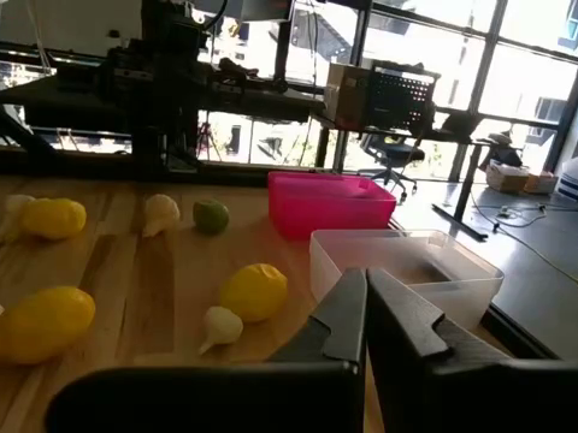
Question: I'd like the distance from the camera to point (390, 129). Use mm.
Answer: About 2508 millimeters.

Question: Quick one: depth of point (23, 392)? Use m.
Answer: About 0.285 meters.

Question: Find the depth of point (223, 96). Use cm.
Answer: About 59.4 centimeters.

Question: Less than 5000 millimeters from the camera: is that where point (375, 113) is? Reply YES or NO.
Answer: YES.

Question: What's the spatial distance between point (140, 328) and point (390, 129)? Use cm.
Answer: About 238.9 centimeters.

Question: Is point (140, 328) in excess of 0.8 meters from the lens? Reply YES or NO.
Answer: NO.

